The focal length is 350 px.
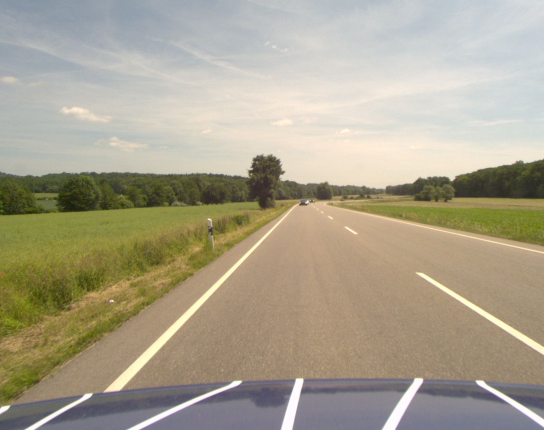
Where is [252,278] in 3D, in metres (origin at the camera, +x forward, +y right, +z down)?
(7.62, -0.38, 1.35)

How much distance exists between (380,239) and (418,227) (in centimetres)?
599

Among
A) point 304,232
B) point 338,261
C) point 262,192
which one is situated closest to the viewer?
point 338,261

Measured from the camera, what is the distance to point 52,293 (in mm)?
6740

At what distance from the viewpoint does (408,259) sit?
9.11 metres

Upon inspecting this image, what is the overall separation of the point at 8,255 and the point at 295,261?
8.76 m

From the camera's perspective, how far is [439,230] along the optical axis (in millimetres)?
15994

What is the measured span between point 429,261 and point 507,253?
2706 millimetres

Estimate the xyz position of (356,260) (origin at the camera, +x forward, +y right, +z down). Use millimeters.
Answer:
(9304, 2302, 1201)

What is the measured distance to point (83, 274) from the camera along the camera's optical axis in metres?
7.88

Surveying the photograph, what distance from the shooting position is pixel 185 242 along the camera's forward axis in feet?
47.1

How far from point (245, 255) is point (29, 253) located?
661 centimetres

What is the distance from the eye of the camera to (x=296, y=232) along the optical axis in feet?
56.5

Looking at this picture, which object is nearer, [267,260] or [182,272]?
[182,272]

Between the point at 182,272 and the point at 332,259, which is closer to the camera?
the point at 182,272

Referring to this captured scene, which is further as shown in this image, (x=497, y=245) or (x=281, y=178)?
(x=281, y=178)

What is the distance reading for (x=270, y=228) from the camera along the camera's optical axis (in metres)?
19.9

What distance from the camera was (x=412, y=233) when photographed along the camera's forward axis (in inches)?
603

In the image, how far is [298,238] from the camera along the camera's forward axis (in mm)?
14649

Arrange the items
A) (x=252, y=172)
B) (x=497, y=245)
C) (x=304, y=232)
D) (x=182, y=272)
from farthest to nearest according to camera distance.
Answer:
(x=252, y=172) > (x=304, y=232) > (x=497, y=245) > (x=182, y=272)

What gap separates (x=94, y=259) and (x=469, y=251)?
33.9ft

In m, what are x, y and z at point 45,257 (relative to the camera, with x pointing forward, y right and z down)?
(10.21, -6.10, 1.14)

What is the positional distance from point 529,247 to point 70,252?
13.8 meters
